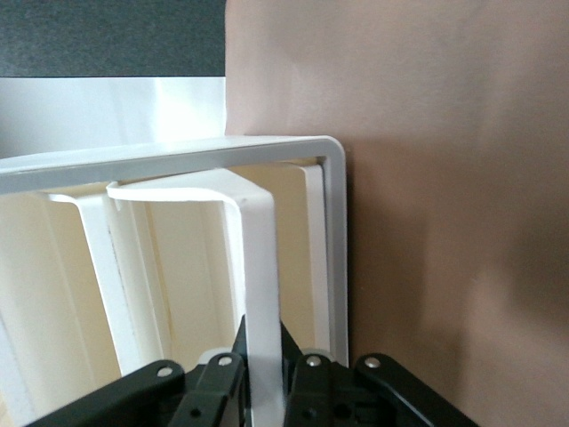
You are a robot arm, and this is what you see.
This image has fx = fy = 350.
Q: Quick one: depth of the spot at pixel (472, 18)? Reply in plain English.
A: The spot at pixel (472, 18) sits about 135 millimeters away.
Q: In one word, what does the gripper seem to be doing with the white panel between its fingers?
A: Gripping
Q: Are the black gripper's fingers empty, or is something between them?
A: Something is between them
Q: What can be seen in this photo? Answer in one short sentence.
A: There is a white-framed object with cream panels inside, a black gripper, a brownish surface and a dark grey area.
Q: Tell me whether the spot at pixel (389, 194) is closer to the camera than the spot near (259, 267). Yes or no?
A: no
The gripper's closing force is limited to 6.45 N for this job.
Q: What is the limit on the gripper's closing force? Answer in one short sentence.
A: The closing force is limited to 6.45 N.
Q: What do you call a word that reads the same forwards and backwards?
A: A palindrome
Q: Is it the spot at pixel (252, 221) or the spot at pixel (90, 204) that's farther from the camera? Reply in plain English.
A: I think the spot at pixel (90, 204).
